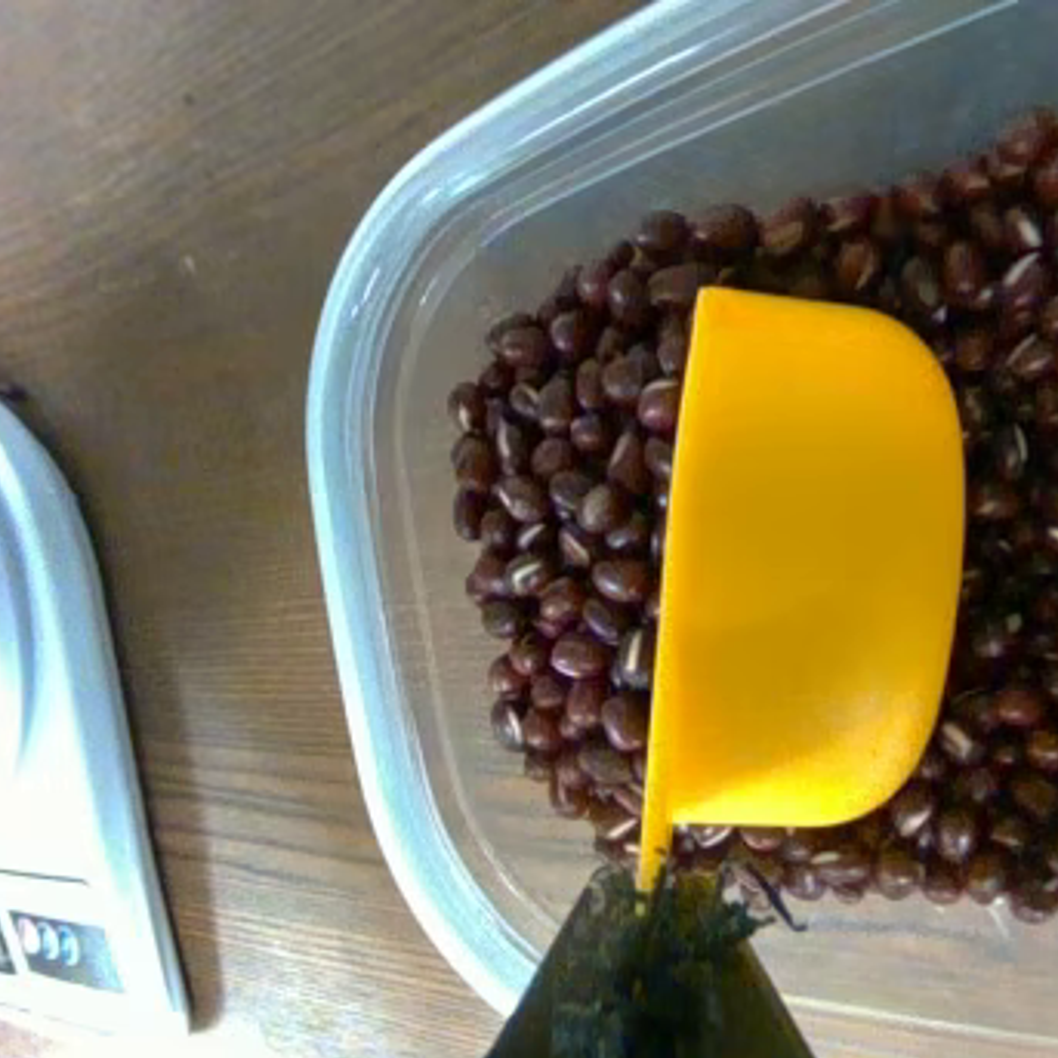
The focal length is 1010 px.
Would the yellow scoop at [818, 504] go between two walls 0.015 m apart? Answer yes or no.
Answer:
No.
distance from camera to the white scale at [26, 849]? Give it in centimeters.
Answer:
I'd say 31.4 cm.
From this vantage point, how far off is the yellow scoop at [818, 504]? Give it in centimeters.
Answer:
About 9.8 cm from the camera.
